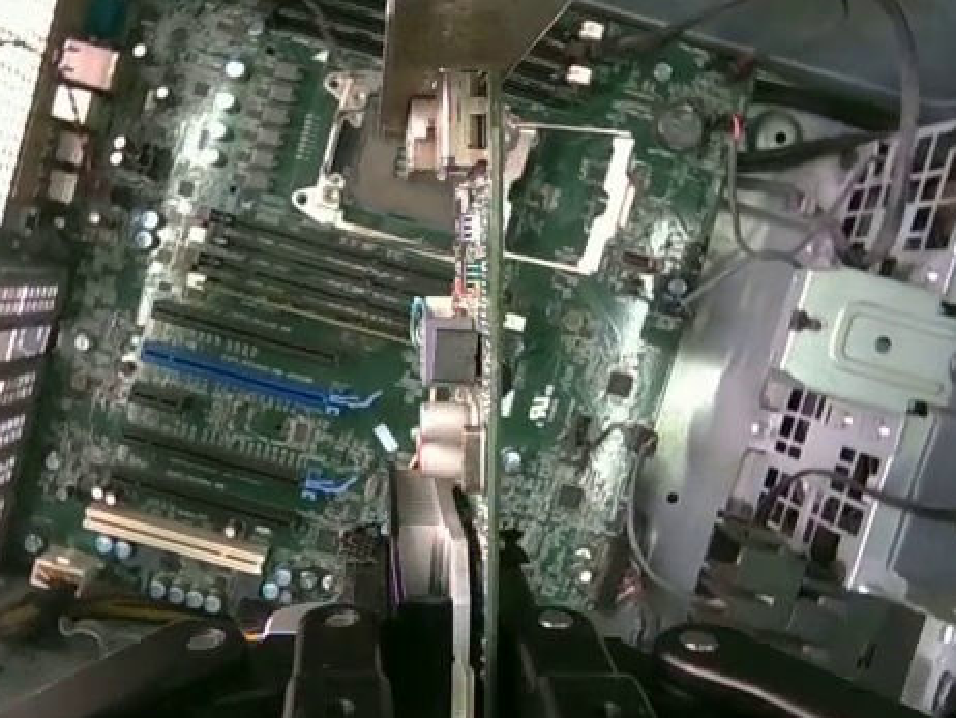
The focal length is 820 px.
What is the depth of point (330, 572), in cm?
39.0
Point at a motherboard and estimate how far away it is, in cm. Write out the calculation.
Location: (261, 245)
Edge pixels: (34, 219), (664, 379)
Span in the image = √((664 - 34)² + (379 - 219)²) = 650 px
Physical span ≈ 30.1 cm
Depth = focal length · physical span / span in the image = 820 · 30.1 / 650 = 38.0 cm
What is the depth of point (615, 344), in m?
0.38
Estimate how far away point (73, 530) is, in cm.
38.8
